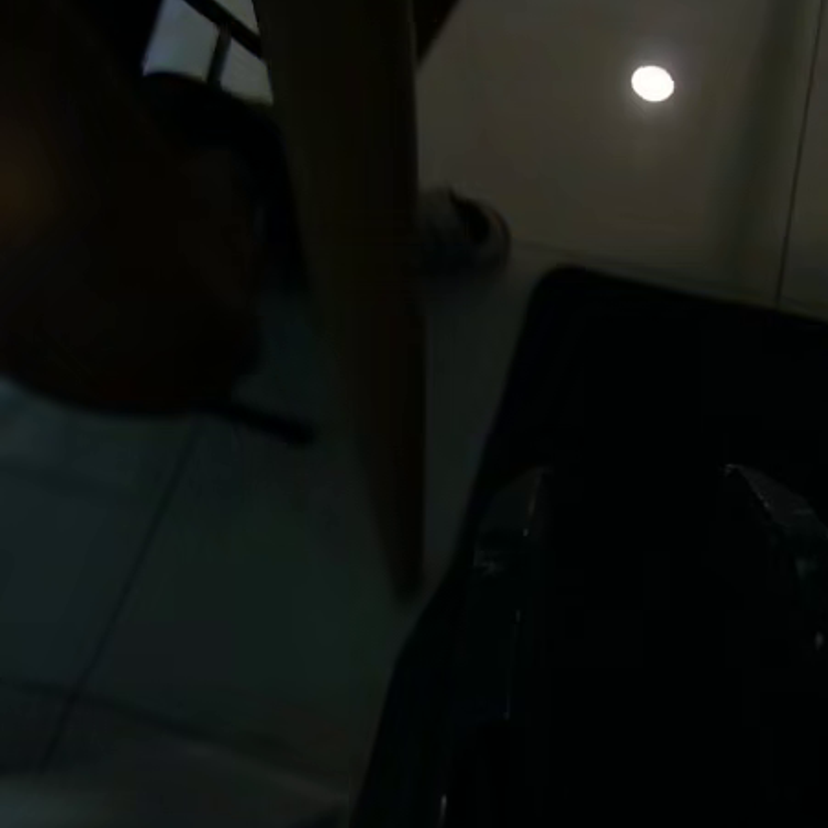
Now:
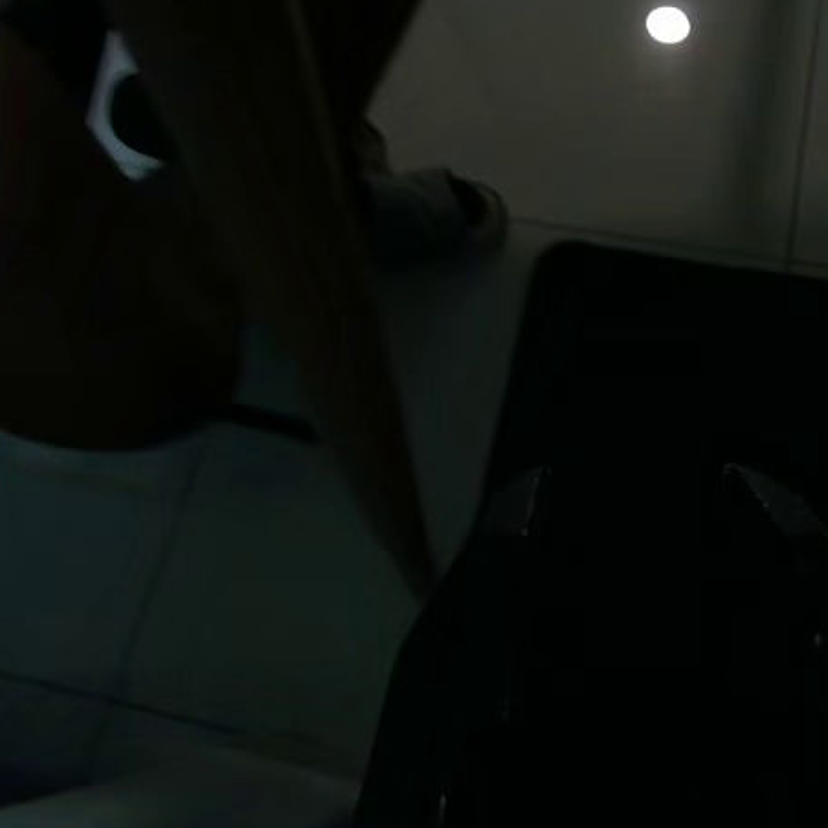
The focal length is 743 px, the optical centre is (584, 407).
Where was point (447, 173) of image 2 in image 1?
[450, 194]
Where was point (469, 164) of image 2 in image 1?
[473, 187]
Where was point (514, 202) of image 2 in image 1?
[516, 227]
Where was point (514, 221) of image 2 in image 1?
[515, 244]
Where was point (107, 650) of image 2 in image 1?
[74, 647]
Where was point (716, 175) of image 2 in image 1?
[711, 213]
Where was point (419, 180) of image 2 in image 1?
[426, 198]
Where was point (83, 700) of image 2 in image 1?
[44, 698]
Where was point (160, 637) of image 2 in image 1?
[131, 636]
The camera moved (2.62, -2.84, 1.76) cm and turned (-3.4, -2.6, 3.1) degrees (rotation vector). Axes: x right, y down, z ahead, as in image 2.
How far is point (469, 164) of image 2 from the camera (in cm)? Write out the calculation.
In image 1: (473, 187)
Lens distortion: small
Without the rotation = (473, 187) rotated by (3.4, 2.6, -3.1) degrees = (492, 145)
Disparity in x = 492 - 469 = 23 px
Pixels from centre = 492 - 584 = -92 px
Depth = (focal length × move right - pixels from centre × move ahead) / disparity = (743 × 2.62 - (-92) × 1.76) / 23 = (1946.66 - (-161.92)) / 23 = 2108.58 / 23 = 91.7 cm
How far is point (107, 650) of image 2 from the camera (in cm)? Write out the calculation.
In image 1: (74, 647)
Lens distortion: small
Without the rotation = (74, 647) rotated by (3.4, 2.6, -3.1) degrees = (142, 618)
Disparity in x = 142 - 107 = 35 px
Pixels from centre = 142 - 584 = -442 px
Depth = (focal length × move right - pixels from centre × move ahead) / disparity = (743 × 2.62 - (-442) × 1.76) / 35 = (1946.66 - (-777.92)) / 35 = 2724.58 / 35 = 77.8 cm
